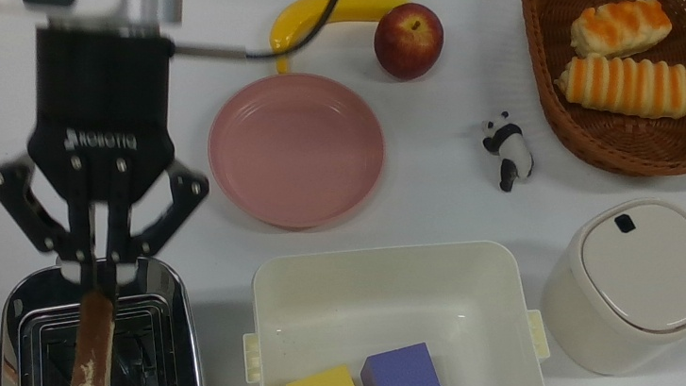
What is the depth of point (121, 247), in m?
0.502
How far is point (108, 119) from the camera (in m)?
0.461
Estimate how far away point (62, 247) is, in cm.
50.4
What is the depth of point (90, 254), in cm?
51.2
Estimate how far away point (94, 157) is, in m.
0.489
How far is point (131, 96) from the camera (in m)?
0.463
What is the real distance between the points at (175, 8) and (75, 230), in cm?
14.2
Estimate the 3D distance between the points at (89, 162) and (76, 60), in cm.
6.3
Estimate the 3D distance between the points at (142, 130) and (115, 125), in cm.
1.6
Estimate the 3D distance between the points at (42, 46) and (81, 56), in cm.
2.8
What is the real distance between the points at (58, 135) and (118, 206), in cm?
5.3
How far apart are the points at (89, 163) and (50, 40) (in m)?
0.073
